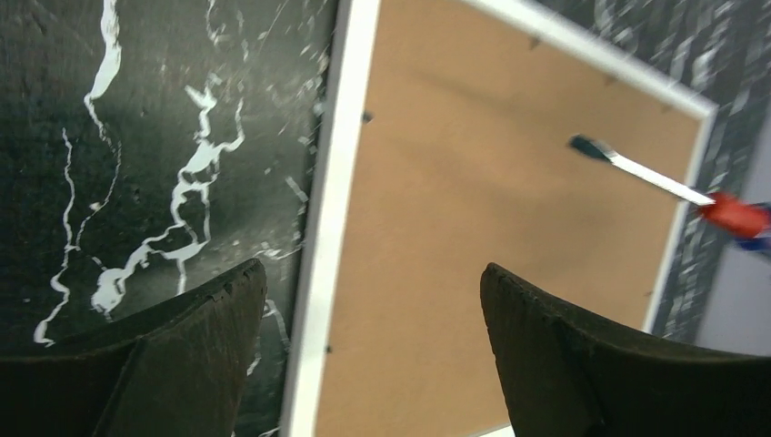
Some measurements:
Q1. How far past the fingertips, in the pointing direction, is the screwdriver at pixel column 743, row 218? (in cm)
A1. 2.8 centimetres forward.

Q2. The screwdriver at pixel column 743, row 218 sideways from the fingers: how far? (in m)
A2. It comes to 0.163 metres right.

